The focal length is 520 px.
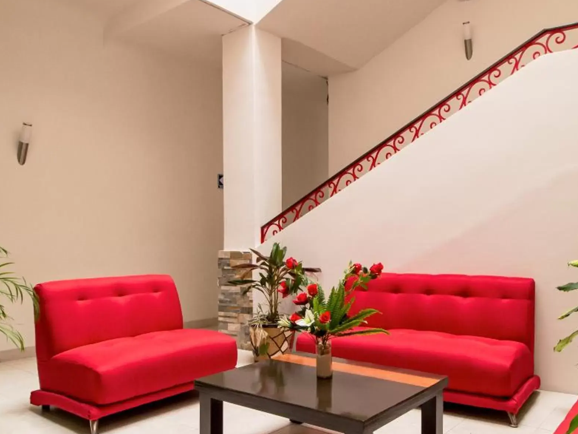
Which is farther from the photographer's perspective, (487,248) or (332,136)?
(332,136)

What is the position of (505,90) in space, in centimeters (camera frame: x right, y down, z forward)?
(190, -109, 445)

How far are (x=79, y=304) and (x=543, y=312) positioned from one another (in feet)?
12.3

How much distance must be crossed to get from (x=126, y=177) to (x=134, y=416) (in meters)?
3.74

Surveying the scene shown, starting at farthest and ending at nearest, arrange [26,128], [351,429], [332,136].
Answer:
1. [332,136]
2. [26,128]
3. [351,429]

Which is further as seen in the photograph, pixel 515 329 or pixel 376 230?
pixel 376 230

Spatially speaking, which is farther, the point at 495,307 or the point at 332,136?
the point at 332,136

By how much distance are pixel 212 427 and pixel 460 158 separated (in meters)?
3.21

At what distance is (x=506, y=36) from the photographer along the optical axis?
20.8 feet

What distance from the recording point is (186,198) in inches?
295

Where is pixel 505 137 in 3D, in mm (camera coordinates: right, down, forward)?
(1904, -687, 4426)

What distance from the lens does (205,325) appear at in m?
7.56

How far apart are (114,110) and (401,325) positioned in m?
4.45

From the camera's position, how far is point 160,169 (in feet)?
23.6

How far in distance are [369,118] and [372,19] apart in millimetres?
1341

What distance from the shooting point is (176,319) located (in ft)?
15.0

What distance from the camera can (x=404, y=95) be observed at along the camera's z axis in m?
7.12

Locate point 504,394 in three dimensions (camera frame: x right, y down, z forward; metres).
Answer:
(1.48, 1.21, 3.31)

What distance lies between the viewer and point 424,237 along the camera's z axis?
16.0 ft

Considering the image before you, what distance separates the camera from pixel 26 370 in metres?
5.13

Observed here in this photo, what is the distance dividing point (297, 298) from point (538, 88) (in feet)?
9.68

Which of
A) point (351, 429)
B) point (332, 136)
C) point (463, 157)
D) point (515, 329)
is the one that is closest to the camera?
point (351, 429)

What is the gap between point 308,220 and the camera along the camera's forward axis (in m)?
5.76
